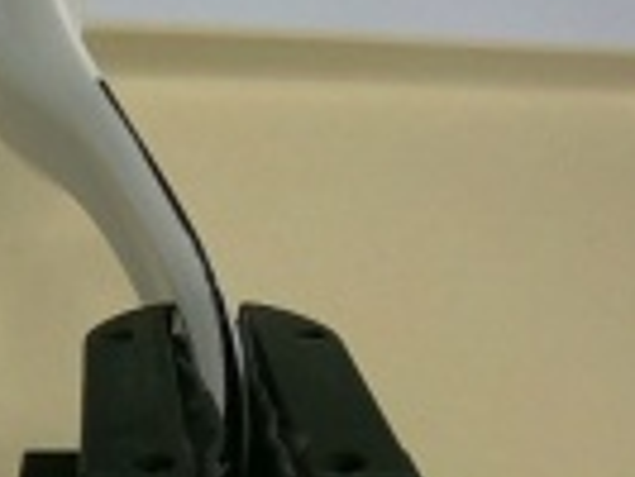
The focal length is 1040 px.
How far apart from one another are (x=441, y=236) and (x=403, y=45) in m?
0.060

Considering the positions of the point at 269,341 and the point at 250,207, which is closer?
the point at 269,341

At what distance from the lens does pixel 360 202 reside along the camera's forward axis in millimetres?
268

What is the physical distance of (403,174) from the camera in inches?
11.18

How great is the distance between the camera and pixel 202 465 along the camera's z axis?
88 mm

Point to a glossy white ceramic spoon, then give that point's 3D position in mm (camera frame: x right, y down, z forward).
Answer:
(83, 121), at (-26, -13, 114)

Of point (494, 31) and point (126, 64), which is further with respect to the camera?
point (494, 31)

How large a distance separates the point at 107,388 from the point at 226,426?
0.039 ft

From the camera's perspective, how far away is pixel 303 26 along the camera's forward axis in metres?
0.311

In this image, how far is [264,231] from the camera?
244 mm

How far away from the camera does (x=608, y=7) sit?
1.337ft

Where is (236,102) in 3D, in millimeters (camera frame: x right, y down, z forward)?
(-22, -34, 268)

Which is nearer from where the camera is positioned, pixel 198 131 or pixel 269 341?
pixel 269 341

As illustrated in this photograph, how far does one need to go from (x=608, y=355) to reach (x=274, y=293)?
0.094 metres

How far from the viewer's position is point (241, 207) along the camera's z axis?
0.805ft

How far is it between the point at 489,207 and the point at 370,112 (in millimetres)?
41

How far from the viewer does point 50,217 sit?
21.5 cm

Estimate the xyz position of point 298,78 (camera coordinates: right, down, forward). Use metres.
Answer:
(-0.007, -0.042, 0.285)
